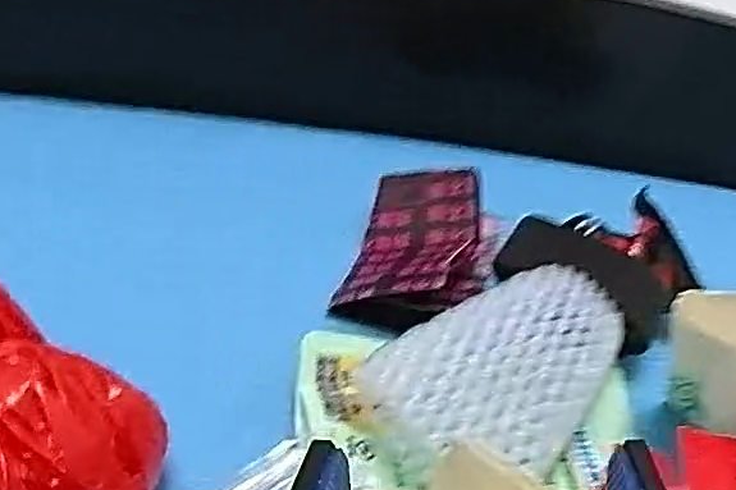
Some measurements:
est. distance the red plastic bag at [36, 454] to the bubble wrap at [506, 374]	13.7 cm.
the bubble wrap at [506, 374] width	5.8 cm.
